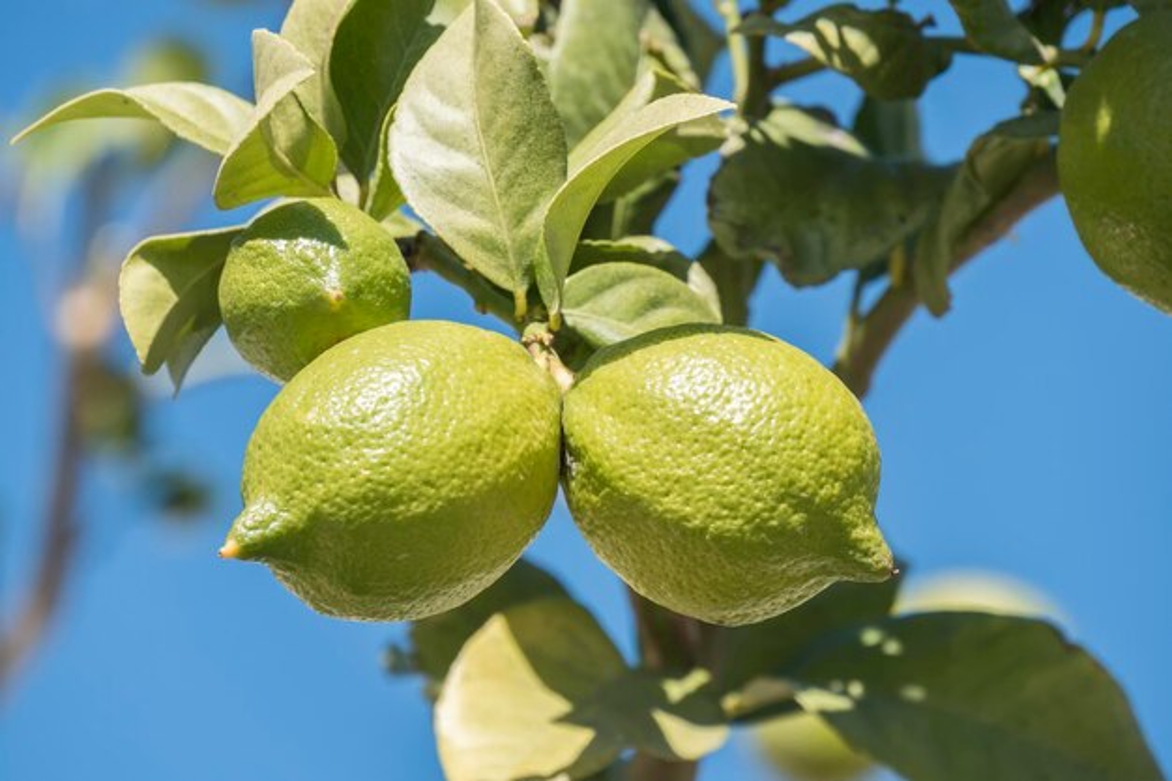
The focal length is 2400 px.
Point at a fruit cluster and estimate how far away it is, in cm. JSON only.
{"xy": [500, 442], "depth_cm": 51.5}
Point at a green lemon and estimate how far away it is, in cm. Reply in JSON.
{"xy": [401, 471], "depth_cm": 50.5}
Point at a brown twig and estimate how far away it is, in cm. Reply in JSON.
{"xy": [905, 296], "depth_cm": 69.4}
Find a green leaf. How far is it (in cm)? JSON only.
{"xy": [815, 197], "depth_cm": 65.5}
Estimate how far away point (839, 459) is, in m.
0.52
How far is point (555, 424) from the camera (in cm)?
53.4
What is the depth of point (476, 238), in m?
0.56
